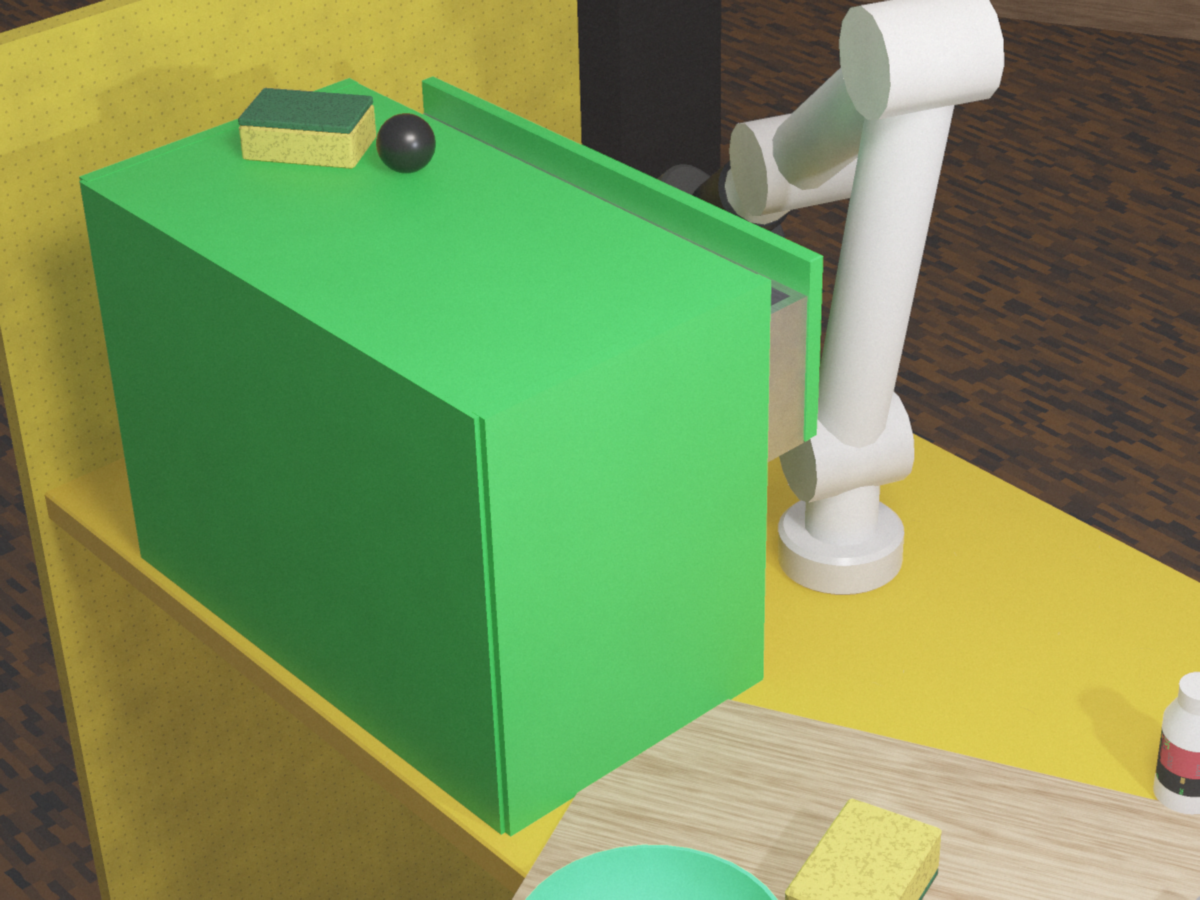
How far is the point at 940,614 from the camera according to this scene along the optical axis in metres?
1.750

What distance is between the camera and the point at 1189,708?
1518 mm

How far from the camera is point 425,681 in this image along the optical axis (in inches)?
61.13

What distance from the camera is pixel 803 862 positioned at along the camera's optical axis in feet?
5.000

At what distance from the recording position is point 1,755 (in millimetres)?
2890

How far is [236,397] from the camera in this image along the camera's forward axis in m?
1.600

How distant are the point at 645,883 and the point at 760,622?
25.5 centimetres

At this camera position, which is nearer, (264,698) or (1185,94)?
(264,698)

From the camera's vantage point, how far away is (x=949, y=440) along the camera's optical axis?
11.294 ft

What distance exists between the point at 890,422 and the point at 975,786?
0.291 meters

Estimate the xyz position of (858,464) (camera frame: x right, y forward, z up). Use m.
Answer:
(0.193, 1.718, -0.011)

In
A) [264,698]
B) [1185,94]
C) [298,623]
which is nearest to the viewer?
[298,623]

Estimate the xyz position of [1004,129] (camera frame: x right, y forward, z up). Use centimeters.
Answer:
(76.0, 433.4, 60.2)

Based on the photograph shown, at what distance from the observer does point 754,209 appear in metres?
1.803

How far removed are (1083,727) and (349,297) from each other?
601mm

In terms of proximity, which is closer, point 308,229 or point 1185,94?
point 308,229

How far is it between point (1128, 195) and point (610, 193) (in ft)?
8.489
